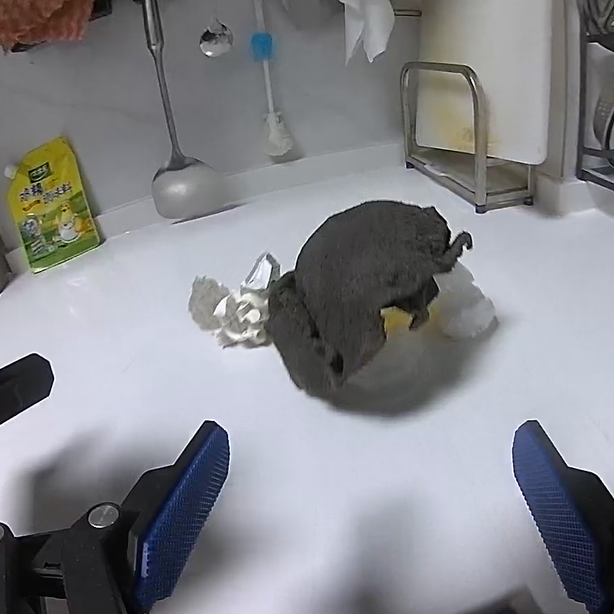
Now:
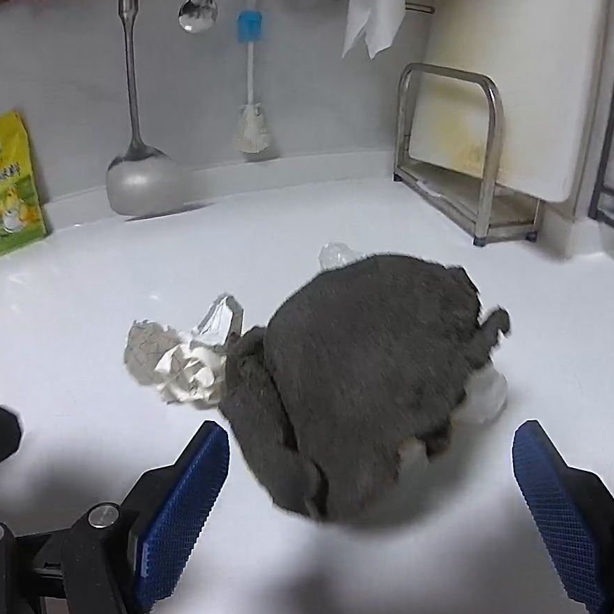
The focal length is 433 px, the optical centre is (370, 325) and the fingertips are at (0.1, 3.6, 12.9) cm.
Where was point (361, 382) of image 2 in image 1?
[357, 275]
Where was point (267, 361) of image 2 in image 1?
[298, 289]
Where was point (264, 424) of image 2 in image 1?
[297, 334]
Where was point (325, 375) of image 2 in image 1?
[335, 280]
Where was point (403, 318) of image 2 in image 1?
[387, 237]
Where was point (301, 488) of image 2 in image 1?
[324, 368]
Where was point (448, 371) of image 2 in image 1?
[417, 266]
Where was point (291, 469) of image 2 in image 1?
[317, 356]
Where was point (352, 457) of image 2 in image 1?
[357, 335]
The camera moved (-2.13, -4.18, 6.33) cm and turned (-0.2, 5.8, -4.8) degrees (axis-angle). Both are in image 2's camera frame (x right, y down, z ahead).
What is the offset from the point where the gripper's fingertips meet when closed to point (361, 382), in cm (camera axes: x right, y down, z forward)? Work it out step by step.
In image 1: (357, 275)
Lens distortion: small
Without the rotation = (357, 275) rotated by (0.2, -5.8, 4.8) degrees = (317, 270)
Shift in y = 270 - 382 = -112 px
Pixels from centre = 270 - 325 = -55 px
Depth = (focal length · move down - pixels from centre · move ahead) / shift = (433 · (-4.18) - (-55) · 6.33) / (-112) = (-1809.94 - (-348.15)) / (-112) = -1461.79 / (-112) = 13.1 cm
Right of the camera = (x - centre x) · depth / focal length = (361 - 370) · 13.1 / 433 = -0.3 cm
Down from the camera = (y - centre y) · depth / focal length = (382 - 325) · 13.1 / 433 = 1.7 cm
Offset = (right, down, depth) - fingertips = (-0.3, 1.7, 13.1) - (0.1, 3.6, 12.9) = (-0.4, -1.9, 0.2) cm
Between the fingers? no
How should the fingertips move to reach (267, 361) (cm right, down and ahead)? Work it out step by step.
In image 1: (298, 289)
Lens distortion: small
Without the rotation = (298, 289) rotated by (0.2, -5.8, 4.8) degrees = (255, 279)
Shift in y = 279 - 361 = -82 px
Pixels from centre = 279 - 325 = -46 px
Depth = (focal length · move down - pixels from centre · move ahead) / shift = (433 · (-4.18) - (-46) · 6.33) / (-82) = (-1809.94 - (-291.18)) / (-82) = -1518.76 / (-82) = 18.5 cm
Right of the camera = (x - centre x) · depth / focal length = (267 - 370) · 18.5 / 433 = -4.4 cm
Down from the camera = (y - centre y) · depth / focal length = (361 - 325) · 18.5 / 433 = 1.5 cm
Offset = (right, down, depth) - fingertips = (-4.4, 1.5, 18.5) - (0.1, 3.6, 12.9) = (-4.5, -2.1, 5.6) cm
Between the fingers? no
